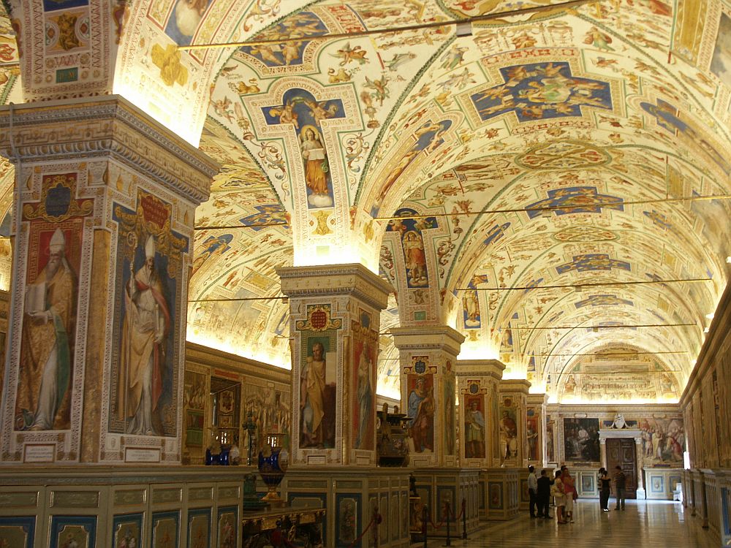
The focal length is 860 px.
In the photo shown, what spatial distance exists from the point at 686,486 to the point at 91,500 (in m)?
33.3

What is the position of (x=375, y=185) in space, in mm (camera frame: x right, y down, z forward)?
(179, -1595, 15555)

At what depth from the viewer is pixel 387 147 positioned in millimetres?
15172

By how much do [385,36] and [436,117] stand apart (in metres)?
2.82

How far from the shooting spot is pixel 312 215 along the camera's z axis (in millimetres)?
15383

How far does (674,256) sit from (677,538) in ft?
28.3

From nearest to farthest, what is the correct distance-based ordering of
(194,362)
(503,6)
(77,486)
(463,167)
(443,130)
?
(77,486) < (503,6) < (443,130) < (463,167) < (194,362)

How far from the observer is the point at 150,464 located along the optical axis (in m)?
8.34

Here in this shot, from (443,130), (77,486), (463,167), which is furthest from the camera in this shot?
(463,167)

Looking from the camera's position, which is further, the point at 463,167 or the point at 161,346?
the point at 463,167

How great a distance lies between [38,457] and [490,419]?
66.7ft

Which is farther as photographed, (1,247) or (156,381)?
(1,247)

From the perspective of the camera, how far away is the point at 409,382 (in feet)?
69.2

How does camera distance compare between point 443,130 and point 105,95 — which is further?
point 443,130

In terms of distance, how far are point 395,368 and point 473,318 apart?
16489mm

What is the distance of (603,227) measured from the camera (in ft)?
81.6

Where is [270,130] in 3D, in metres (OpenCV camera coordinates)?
(-1.62, -2.46, 14.70)

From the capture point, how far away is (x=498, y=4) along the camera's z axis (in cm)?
1234

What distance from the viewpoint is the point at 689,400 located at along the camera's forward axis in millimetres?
37281

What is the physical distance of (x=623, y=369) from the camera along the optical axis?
46.5 metres

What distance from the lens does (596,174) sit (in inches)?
797

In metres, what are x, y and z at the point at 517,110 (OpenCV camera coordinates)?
(2.87, -3.09, 16.23)

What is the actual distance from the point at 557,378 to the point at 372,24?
3684 cm
